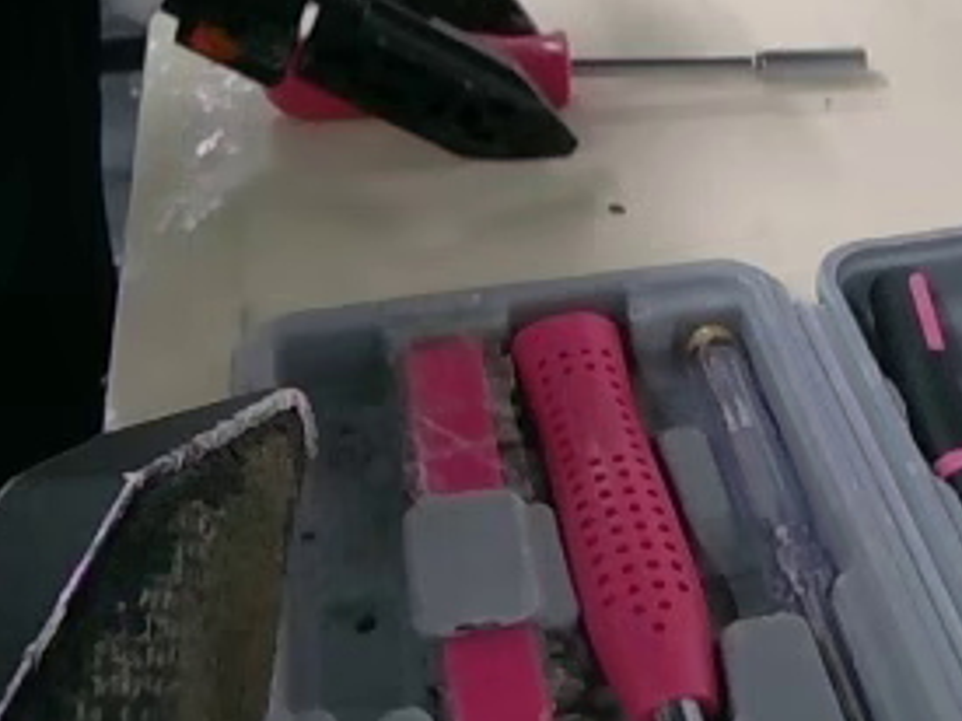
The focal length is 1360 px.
breadth of the red handle located at (645, 614) = 2.1 cm
the red handle located at (645, 614) camera depth = 23.6 cm
